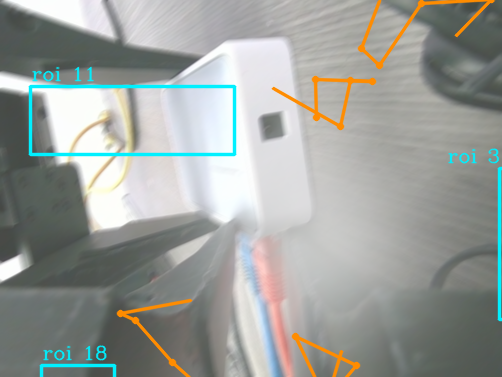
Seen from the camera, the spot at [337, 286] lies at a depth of 3.2 inches.
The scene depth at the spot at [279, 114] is 4.9 inches.
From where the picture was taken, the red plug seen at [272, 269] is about 5.8 inches away.
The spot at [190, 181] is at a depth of 7.5 inches.
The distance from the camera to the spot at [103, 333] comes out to 1.4 inches.
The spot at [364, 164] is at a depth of 4.2 inches.
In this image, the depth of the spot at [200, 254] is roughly 4.2 inches.
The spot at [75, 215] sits 7.2 inches from the camera.
